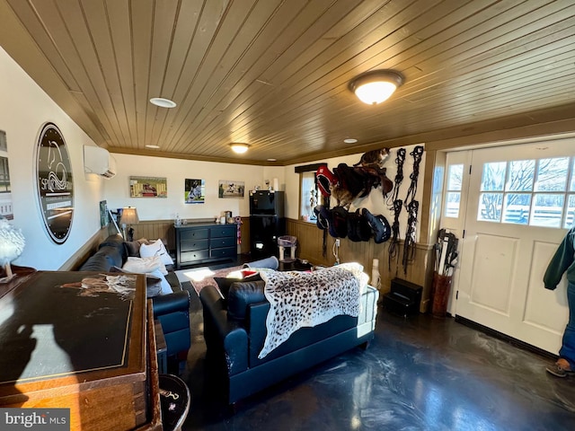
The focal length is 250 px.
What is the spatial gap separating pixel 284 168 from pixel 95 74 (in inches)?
174

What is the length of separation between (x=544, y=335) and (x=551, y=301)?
0.35 metres

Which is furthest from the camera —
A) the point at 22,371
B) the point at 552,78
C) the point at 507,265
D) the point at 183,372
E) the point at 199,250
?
the point at 199,250

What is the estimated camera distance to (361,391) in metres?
1.92

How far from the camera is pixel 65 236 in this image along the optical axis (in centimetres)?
210

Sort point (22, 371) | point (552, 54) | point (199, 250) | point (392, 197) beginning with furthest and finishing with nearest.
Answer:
point (199, 250) → point (392, 197) → point (552, 54) → point (22, 371)

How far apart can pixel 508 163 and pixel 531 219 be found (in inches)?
23.9

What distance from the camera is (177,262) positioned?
185 inches

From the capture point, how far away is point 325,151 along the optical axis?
4461mm

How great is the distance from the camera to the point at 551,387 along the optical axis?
2.00 metres

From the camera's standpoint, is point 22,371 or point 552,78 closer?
point 22,371

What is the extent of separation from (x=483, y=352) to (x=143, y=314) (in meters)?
3.08

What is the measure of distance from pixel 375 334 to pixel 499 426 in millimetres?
1163

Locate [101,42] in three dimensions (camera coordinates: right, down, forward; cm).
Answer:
(-94, -88, 125)

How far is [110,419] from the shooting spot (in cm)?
59

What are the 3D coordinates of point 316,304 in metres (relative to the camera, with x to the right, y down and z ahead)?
(0.23, 0.69, 1.91)

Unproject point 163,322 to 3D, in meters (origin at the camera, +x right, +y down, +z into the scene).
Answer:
(-0.96, 0.84, 1.92)

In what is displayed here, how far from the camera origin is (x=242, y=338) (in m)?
1.67

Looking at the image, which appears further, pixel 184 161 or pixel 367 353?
pixel 184 161

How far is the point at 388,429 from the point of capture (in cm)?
162

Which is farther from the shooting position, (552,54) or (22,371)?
(552,54)

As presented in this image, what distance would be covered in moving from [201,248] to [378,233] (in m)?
3.38

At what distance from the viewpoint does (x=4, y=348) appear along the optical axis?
0.59 metres
